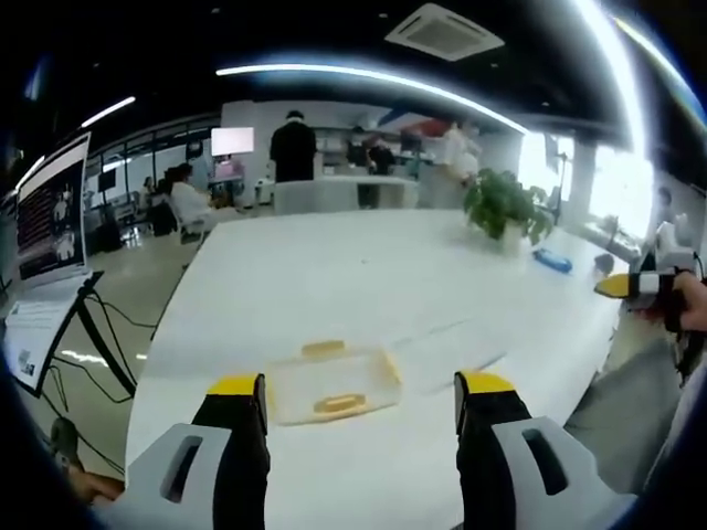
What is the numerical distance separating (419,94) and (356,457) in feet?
17.780

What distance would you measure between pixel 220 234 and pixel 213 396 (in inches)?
35.90

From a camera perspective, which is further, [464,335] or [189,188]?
[189,188]

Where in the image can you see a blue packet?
(552, 261)

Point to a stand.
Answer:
[50, 216]

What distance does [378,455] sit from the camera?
7.48 inches

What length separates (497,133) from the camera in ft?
14.145

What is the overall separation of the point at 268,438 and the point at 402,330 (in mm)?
273

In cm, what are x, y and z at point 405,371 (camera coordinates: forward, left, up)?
(30.6, -6.6, -15.1)

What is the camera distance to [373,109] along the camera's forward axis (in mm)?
4393

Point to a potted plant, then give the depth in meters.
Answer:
(506, 204), 0.675 meters

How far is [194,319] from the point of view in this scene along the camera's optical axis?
1.196 feet

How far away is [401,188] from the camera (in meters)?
3.229

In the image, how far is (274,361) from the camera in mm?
307

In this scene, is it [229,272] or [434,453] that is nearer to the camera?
[434,453]

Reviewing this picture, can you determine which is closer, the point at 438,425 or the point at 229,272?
the point at 438,425

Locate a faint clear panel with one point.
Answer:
(446, 337)

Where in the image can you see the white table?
(365, 266)

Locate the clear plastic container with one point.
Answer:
(331,381)

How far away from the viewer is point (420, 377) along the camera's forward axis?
29.5 cm

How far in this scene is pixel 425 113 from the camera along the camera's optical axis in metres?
4.425

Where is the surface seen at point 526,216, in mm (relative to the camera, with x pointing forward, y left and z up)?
(671, -596, 175)

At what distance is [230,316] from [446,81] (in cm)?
474.6
